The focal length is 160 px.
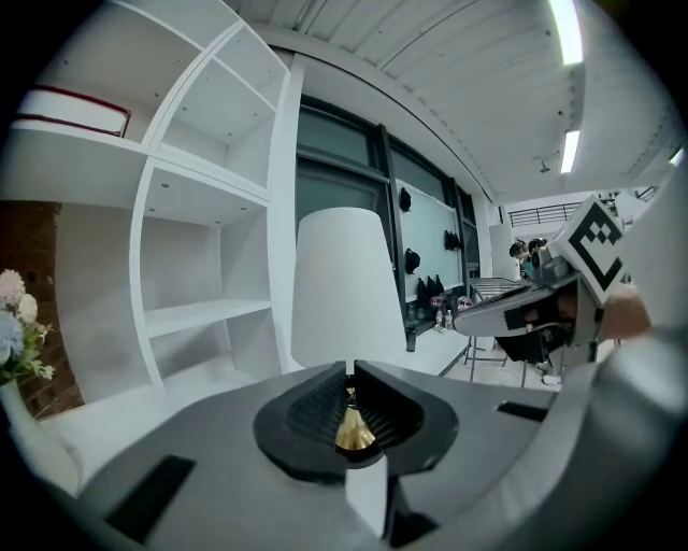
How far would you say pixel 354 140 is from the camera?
1.268 metres

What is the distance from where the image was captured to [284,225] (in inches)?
23.54

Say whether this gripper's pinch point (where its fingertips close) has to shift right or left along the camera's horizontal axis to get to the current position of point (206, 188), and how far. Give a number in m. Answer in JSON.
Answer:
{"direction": "left", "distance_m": 0.263}

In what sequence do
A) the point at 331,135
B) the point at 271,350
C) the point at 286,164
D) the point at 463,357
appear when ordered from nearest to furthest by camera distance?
1. the point at 271,350
2. the point at 286,164
3. the point at 331,135
4. the point at 463,357

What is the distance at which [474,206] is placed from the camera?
2634 mm

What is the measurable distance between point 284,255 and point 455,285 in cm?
239.8

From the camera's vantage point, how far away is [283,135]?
0.576 meters

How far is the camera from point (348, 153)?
1231 millimetres

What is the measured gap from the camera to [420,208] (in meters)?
1.702

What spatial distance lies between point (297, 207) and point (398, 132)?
1565mm

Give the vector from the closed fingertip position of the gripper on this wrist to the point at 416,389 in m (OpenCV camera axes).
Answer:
(0.026, 0.001, -0.045)

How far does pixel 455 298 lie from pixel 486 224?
2.166 meters

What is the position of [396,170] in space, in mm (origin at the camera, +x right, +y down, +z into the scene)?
(550, -1169, 1555)

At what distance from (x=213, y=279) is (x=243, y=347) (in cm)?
22.8

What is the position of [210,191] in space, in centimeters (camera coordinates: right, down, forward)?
(-25.6, -16.2, 23.1)

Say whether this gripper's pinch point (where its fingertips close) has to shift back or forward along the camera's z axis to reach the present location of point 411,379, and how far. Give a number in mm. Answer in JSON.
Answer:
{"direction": "back", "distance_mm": 33}

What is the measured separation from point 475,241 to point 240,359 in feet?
12.422

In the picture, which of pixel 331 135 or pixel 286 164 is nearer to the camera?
pixel 286 164

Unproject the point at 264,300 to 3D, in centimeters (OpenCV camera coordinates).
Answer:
(-18.9, 5.6, 35.4)

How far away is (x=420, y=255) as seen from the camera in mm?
1657

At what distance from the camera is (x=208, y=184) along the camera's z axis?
211 mm

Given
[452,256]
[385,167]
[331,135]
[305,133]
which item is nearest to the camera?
[305,133]

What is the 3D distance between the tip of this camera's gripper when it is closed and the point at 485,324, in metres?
0.129

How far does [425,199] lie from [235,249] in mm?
2066

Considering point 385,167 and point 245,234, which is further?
point 385,167

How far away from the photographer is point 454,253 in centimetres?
217.2

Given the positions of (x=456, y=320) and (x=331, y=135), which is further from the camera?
(x=331, y=135)
